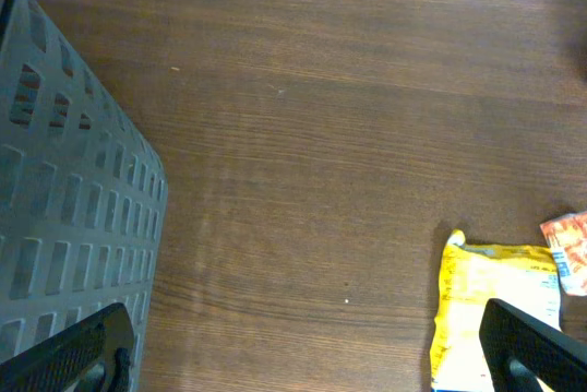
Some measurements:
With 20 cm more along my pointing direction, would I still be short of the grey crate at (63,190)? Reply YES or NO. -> NO
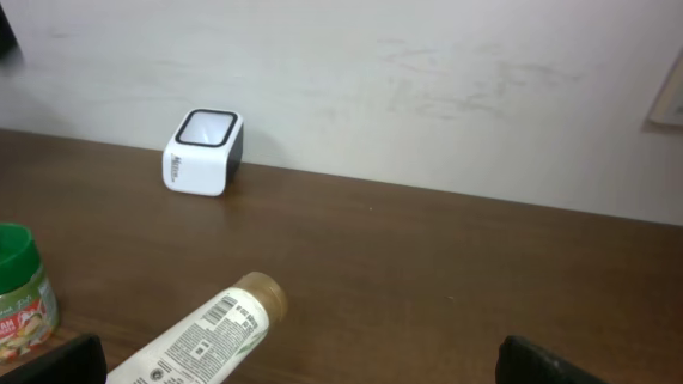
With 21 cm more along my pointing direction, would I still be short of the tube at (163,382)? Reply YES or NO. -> NO
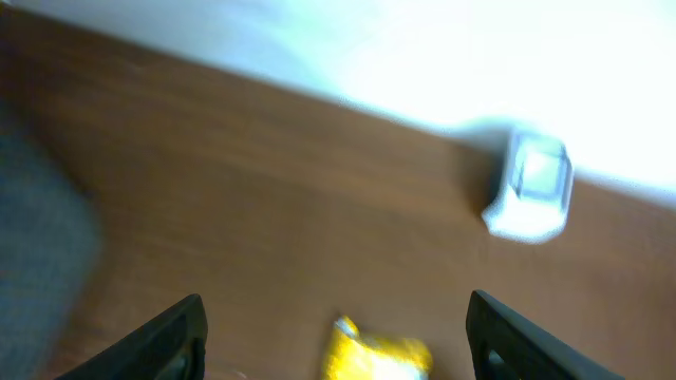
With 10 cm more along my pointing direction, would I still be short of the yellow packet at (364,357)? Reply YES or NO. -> YES
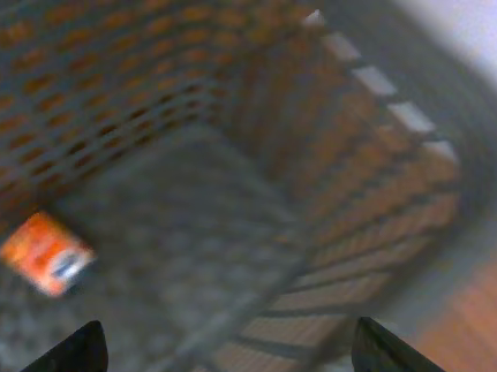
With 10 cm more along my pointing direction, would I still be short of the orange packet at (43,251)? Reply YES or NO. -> YES
